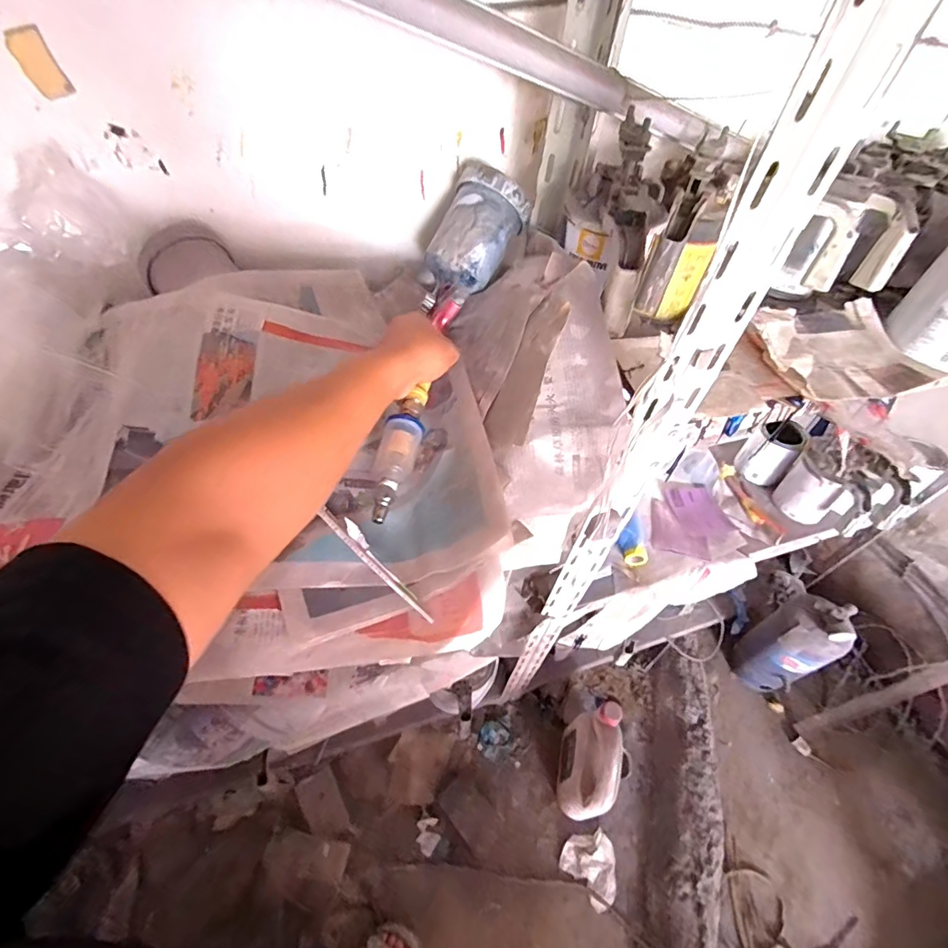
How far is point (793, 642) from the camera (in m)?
1.212
